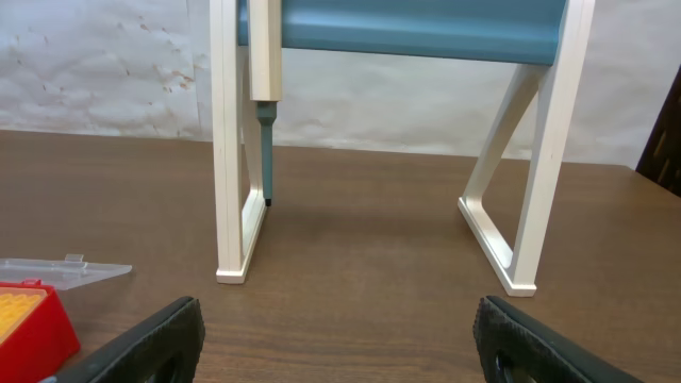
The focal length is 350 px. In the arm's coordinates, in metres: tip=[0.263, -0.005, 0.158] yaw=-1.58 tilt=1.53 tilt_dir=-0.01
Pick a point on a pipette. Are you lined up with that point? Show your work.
Pipette: at (264, 96)
Spot straight below the gripper: below the image
Offset right in the image ≈ -0.059 m
Offset up in the image ≈ 0.180 m
Image right, in the arm's axes = (cos(yaw), sin(yaw)) = (cos(-1.58), sin(-1.58)) = (-0.009, -1.000)
Image up, in the arm's axes = (-sin(yaw), cos(yaw)) = (1.000, -0.009)
Move = offset right * image right + offset up * image up = -0.059 * (-0.009, -1.000) + 0.180 * (1.000, -0.009) = (0.181, 0.057) m
New position = tip + move = (0.263, -0.005) + (0.181, 0.057) = (0.444, 0.052) m
Distance to move = sqrt(0.181^2 + 0.057^2) = 0.190 m
Lined up (within 0.02 m)? 0.190 >= 0.02, so no
